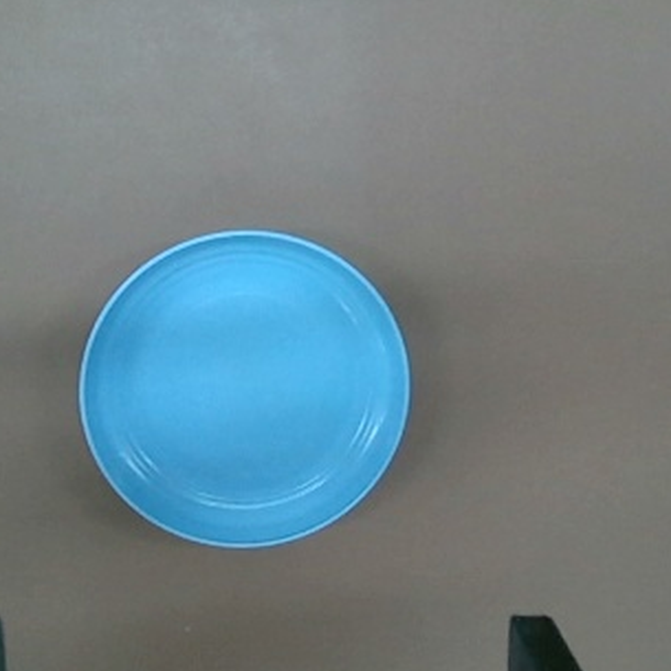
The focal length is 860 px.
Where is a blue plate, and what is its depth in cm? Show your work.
Position in the image: (245, 368)
Endpoints: (82, 389), (408, 389)
Apparent span = 408 - 82 = 326 px
True span ≈ 19.6 cm
Depth = focal length · true span / apparent span = 860 · 19.6 / 326 = 51.7 cm
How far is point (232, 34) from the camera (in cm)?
49.9
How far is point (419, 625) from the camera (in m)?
0.580
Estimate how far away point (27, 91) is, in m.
0.491
